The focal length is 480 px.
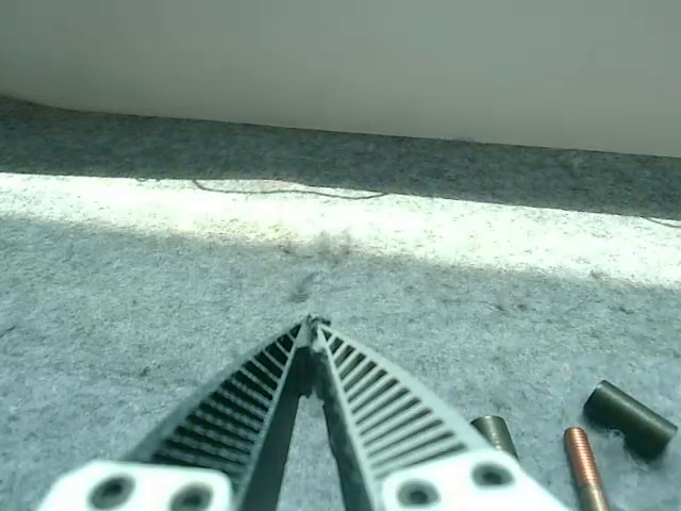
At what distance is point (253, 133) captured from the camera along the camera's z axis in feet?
1.50

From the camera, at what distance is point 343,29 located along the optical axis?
1.336ft

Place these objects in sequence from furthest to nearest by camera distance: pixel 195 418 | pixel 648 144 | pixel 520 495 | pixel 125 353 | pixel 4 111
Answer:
1. pixel 4 111
2. pixel 648 144
3. pixel 125 353
4. pixel 195 418
5. pixel 520 495

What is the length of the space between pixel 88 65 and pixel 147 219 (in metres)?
0.22

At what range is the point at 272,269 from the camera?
30.9 cm

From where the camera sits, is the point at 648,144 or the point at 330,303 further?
the point at 648,144

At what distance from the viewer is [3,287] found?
0.30 metres

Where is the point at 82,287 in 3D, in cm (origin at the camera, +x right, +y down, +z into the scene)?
(-15.9, 2.0, 29.6)

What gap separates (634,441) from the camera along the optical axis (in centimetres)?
21.4

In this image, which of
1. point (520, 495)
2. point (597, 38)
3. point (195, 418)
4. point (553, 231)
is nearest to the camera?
point (520, 495)

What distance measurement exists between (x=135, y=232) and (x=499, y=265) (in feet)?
0.82

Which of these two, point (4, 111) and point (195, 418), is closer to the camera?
point (195, 418)

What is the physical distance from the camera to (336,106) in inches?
17.69

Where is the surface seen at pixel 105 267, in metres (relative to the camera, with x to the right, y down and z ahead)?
(-0.151, 0.008, 0.310)

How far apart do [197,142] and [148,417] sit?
284mm

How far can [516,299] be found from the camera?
0.29 m

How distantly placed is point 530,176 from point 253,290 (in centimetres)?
25.3

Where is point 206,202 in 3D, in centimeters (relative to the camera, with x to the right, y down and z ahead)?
(-10.3, -4.0, 36.8)

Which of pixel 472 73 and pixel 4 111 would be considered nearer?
pixel 472 73

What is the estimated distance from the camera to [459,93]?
0.42 meters

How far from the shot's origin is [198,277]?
30.3 cm

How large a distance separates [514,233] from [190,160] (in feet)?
0.90

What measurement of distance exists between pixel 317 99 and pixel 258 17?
0.08 m
